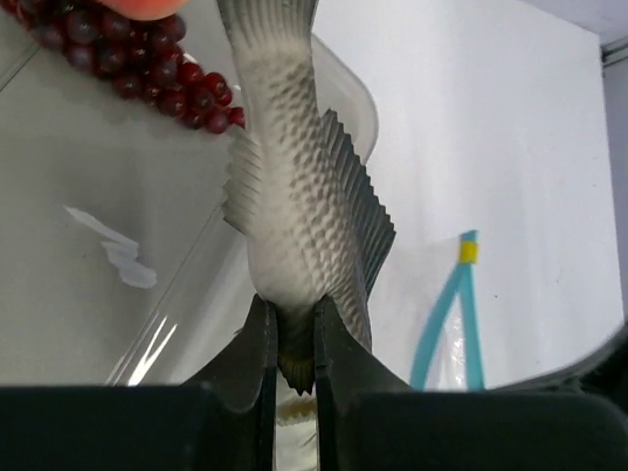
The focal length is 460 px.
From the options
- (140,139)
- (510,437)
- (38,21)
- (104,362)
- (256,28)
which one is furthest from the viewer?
(140,139)

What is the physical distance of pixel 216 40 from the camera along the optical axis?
39.7 centimetres

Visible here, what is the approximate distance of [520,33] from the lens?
2.174 feet

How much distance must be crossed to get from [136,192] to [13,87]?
11.0 centimetres

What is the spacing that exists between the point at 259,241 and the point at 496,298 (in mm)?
515

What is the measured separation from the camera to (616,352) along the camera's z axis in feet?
0.75

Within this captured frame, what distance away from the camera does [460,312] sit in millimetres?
538

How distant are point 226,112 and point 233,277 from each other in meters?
0.14

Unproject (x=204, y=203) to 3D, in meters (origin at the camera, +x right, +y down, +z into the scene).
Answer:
(-0.094, -0.027, 0.389)

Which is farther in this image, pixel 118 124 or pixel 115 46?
pixel 118 124

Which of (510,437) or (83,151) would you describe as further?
(83,151)

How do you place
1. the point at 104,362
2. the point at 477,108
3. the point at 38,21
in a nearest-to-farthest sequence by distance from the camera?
the point at 38,21, the point at 104,362, the point at 477,108

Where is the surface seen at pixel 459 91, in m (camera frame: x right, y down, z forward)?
(0.182, -0.180, 0.578)

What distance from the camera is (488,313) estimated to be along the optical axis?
0.56 meters

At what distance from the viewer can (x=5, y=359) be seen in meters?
0.30

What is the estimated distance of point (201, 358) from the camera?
37.3 centimetres

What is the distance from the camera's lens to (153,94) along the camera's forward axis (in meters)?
0.35

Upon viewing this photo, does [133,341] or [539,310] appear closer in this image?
[133,341]

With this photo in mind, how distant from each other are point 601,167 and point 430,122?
38.3 cm

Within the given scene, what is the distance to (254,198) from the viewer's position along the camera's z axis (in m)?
0.13

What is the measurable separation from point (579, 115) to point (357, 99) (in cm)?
52.0

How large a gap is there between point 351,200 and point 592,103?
764 mm

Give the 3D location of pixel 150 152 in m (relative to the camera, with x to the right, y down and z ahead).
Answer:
(-0.133, -0.067, 0.369)
